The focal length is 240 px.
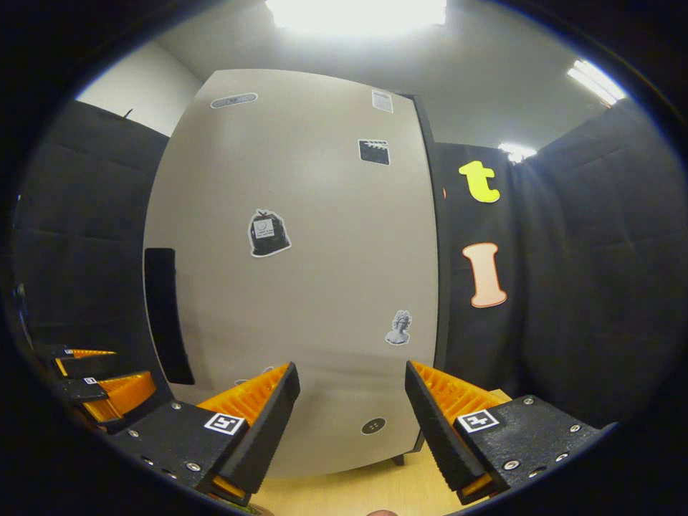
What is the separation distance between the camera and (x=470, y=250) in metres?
0.846

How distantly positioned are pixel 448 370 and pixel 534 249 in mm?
689

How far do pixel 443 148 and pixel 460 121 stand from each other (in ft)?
1.295

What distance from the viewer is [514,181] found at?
891 mm

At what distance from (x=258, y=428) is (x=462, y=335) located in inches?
34.35

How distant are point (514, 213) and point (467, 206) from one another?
0.860 ft

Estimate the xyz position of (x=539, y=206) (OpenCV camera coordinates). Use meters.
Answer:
(0.896, -0.278, 0.742)

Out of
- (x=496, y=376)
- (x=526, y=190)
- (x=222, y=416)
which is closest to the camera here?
(x=222, y=416)

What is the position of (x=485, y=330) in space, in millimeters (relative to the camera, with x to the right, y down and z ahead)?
(556, 319, 735)

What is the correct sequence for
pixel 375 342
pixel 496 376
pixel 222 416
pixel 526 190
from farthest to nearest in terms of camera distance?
pixel 526 190
pixel 496 376
pixel 375 342
pixel 222 416

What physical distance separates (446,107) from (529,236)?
3.751ft

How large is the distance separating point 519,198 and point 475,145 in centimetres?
43.1

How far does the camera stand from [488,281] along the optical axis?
0.792m

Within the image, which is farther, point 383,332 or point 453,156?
point 453,156

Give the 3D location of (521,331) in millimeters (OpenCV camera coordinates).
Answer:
(745, 346, 701)

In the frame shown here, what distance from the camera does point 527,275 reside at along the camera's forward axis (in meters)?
0.752

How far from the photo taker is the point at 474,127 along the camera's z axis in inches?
41.06

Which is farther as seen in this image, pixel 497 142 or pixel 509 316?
pixel 497 142

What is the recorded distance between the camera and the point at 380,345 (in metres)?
0.239

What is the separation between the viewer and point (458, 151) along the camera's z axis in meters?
0.995

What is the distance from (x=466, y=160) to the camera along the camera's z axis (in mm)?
974

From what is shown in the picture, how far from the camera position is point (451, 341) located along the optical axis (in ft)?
2.437

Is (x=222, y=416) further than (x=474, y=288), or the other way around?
(x=474, y=288)
